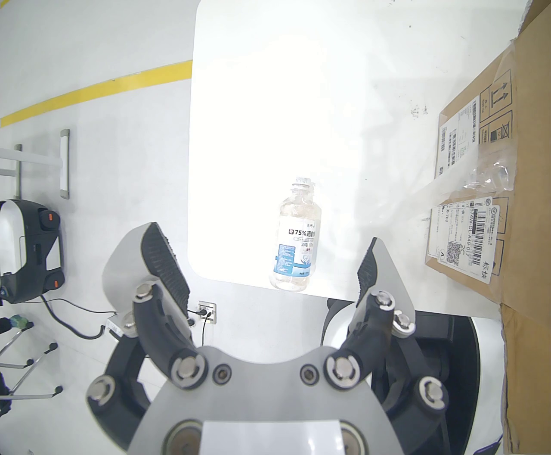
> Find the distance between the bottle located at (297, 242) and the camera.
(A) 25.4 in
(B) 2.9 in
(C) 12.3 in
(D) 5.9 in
(C) 12.3 in
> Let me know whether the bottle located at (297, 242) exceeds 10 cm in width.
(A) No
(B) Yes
(A) No
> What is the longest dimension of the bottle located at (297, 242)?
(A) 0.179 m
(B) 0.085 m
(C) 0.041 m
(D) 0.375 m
(A) 0.179 m
